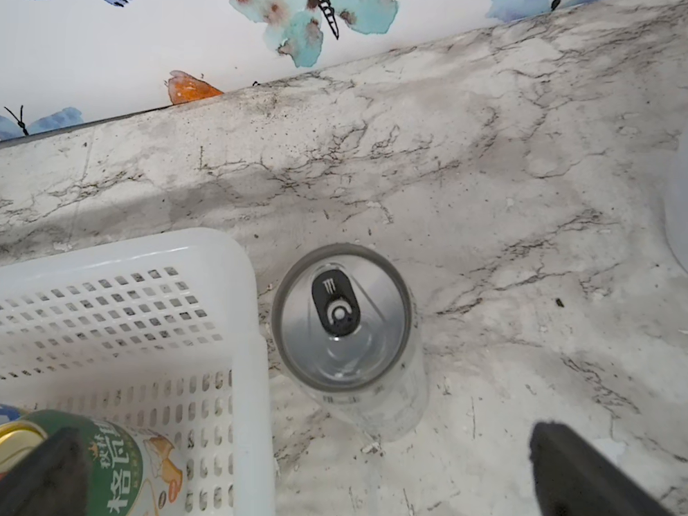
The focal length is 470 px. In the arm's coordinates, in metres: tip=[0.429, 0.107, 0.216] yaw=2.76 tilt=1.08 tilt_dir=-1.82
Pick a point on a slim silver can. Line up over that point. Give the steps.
Slim silver can: pixel (341, 326)
Going straight down, the gripper lands at: (388, 507)
Offset right in the picture: about -0.001 m
Offset up in the picture: about 0.047 m
Picture right, in the arm's axes = (cos(yaw), sin(yaw)) = (cos(2.76), sin(2.76)) = (-0.928, 0.372)
Picture up, in the arm's axes = (-sin(yaw), cos(yaw)) = (-0.372, -0.928)
Move = offset right * picture right + offset up * picture up = -0.001 * (-0.928, 0.372) + 0.047 * (-0.372, -0.928) = (-0.017, -0.044) m
Goal = tip + move = (0.429, 0.107) + (-0.017, -0.044) = (0.412, 0.063) m
Length of the move = sqrt((-0.017)^2 + (-0.044)^2) = 0.047 m
Already lined up (within 0.02 m)? 0.047 >= 0.02, so no
